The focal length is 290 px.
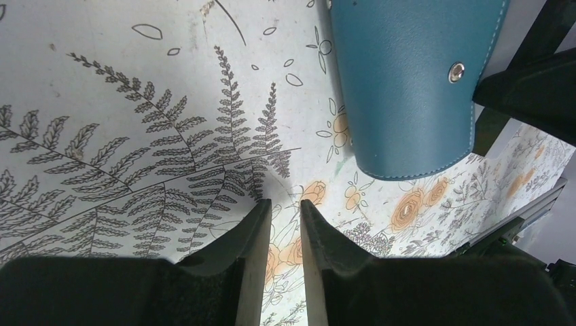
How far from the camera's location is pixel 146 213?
0.116 m

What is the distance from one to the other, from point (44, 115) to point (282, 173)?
95mm

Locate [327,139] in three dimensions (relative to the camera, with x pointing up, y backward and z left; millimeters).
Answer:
(14, -156, -20)

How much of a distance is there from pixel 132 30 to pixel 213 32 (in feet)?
0.084

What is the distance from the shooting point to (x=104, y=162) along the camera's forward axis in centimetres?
10.0

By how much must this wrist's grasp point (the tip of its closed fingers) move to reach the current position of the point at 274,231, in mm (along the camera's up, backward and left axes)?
(-18, -14, 7)

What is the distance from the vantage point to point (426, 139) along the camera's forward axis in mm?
139

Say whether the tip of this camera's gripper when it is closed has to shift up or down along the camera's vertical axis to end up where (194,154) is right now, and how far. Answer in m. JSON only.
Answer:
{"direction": "up", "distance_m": 0.023}

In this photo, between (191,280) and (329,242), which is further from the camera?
(329,242)

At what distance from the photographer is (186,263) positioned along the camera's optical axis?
71 mm

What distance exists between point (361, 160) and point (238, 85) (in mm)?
79

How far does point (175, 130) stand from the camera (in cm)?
10.9

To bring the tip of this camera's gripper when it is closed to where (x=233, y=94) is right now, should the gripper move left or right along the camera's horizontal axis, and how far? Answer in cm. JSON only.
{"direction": "left", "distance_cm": 2.0}

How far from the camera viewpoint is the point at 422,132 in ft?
0.449

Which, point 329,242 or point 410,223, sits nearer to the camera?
point 329,242

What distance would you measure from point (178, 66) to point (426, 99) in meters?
0.103

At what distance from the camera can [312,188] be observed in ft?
0.544

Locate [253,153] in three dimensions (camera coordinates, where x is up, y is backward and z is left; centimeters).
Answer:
(0.6, -13.3, 1.6)

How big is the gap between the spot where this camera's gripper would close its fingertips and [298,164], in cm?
2.1

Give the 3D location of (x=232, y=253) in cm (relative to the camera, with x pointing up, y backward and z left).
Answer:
(-2.3, -7.8, 1.5)

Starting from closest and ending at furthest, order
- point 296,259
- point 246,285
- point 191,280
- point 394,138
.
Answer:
point 191,280
point 246,285
point 394,138
point 296,259

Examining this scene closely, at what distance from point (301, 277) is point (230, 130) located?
123 mm

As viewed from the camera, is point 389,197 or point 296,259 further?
point 389,197

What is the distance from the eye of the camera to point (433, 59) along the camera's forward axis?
0.119 meters

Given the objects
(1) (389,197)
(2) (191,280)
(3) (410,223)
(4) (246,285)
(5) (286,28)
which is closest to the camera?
(2) (191,280)

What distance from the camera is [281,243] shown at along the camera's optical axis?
17.1 centimetres
